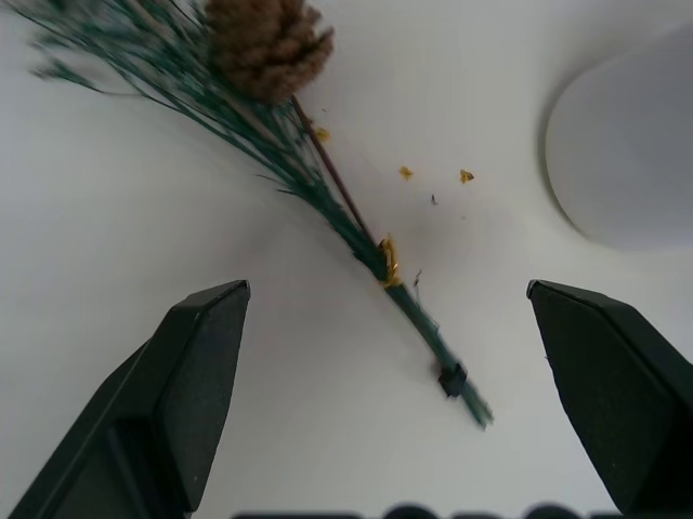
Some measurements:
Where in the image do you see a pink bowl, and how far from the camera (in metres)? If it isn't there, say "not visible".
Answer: not visible
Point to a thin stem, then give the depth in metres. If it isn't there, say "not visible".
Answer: (417,320), 0.156 metres
